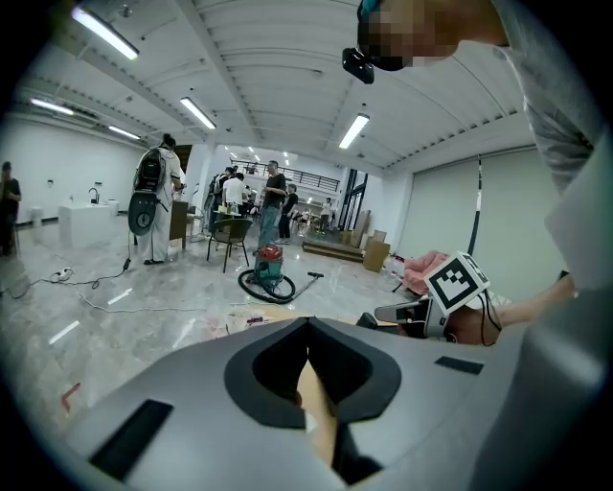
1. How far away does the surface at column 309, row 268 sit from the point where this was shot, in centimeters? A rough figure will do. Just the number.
249
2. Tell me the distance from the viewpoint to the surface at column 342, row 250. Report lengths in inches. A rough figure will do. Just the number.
159
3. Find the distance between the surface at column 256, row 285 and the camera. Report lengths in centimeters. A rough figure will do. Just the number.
154
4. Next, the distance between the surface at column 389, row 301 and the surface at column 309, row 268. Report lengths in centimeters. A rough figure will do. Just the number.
136
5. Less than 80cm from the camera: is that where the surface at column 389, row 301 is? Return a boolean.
false
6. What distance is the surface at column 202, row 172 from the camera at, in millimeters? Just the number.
3548
